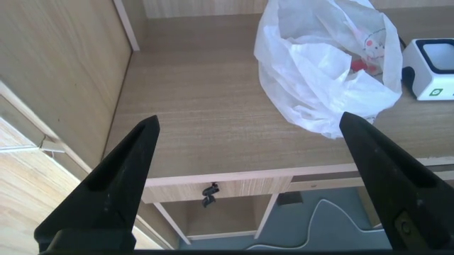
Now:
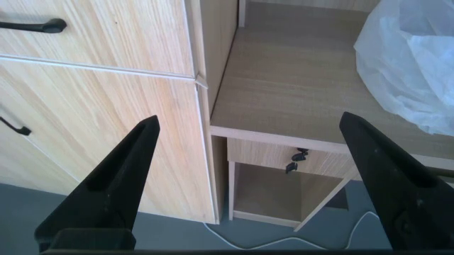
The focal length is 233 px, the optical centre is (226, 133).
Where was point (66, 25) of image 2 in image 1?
out of view
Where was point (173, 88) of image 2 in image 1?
[21, 160]
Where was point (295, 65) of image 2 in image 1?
[195, 86]
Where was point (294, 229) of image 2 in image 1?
[254, 237]
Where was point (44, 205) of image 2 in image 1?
out of view
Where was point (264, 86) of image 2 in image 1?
[161, 119]
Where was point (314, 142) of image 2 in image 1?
[218, 175]
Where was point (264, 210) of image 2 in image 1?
[219, 226]
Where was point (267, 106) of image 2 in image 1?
[164, 143]
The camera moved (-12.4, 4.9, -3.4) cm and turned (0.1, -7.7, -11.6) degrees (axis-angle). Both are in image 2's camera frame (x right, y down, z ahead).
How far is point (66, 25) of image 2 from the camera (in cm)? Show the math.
In image 1: out of view, so can't triangulate
Estimated depth ≈ 26.3 cm
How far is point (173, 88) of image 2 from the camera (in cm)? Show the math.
In image 1: (21, 160)
Lens distortion: small
With the camera's turn undone = (21, 160) rotated by (-0.1, 7.7, 11.6) degrees = (70, 123)
Disparity in x = 70 - 173 = -103 px
Pixels from centre = 70 - 226 = -156 px
Depth = (focal length × move right - pixels from centre × move ahead) / disparity = (233 × (-12.4) - (-156) × (-3.4)) / (-103) = (-2889.2 - 530.4) / (-103) = -3419.6 / (-103) = 33.2 cm
